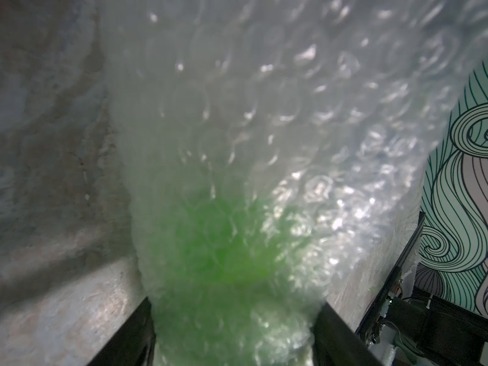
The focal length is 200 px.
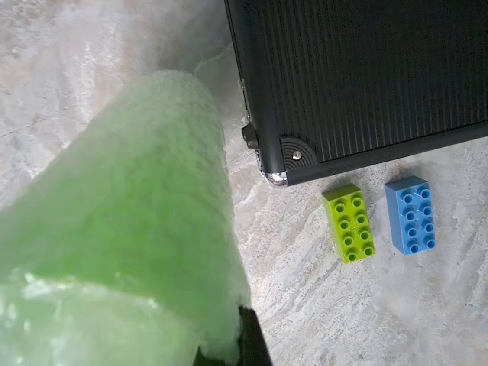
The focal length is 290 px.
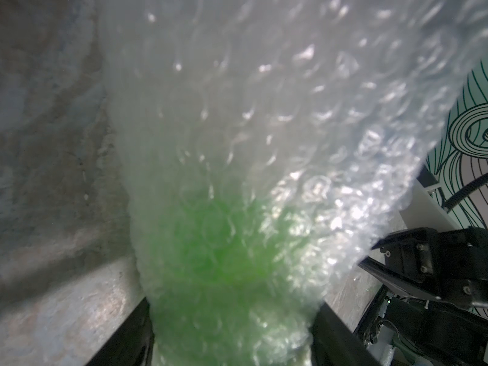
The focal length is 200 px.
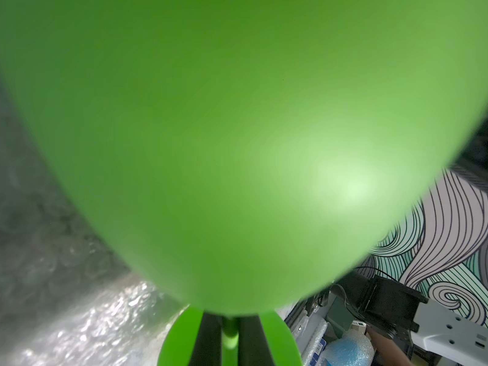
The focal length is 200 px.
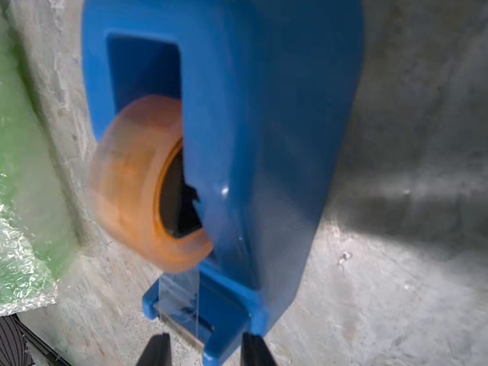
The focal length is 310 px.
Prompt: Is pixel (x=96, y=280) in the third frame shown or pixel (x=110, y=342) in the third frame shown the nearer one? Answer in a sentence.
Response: Checking pixel (x=96, y=280) in the third frame shown against pixel (x=110, y=342) in the third frame shown, the one with less depth is pixel (x=110, y=342) in the third frame shown.

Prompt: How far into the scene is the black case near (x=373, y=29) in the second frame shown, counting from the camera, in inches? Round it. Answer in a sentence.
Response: The estimated depth of the black case near (x=373, y=29) in the second frame shown from the camera is 8 in.

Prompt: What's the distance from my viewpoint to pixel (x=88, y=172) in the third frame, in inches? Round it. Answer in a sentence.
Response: The depth of pixel (x=88, y=172) in the third frame is 3 in.

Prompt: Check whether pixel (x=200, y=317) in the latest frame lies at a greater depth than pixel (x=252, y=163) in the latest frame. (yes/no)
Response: yes

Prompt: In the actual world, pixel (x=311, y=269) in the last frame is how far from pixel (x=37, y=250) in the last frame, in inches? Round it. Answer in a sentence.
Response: Between pixel (x=311, y=269) in the last frame and pixel (x=37, y=250) in the last frame, the distance is 7 in.

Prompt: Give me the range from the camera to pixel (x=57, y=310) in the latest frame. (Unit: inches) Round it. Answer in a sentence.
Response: The camera is separated from pixel (x=57, y=310) in the latest frame by 15 in.

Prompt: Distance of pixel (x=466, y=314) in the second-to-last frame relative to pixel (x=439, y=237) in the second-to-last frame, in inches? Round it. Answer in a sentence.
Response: The direct distance between pixel (x=439, y=237) in the second-to-last frame and pixel (x=466, y=314) in the second-to-last frame works out to 7 in.

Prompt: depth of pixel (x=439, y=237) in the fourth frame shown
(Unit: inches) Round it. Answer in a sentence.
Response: From the lens, pixel (x=439, y=237) in the fourth frame shown is about 22 in away.

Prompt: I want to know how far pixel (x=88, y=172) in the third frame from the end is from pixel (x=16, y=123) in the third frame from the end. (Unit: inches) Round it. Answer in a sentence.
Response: Pixel (x=88, y=172) in the third frame from the end and pixel (x=16, y=123) in the third frame from the end sit about 1 in from each other.

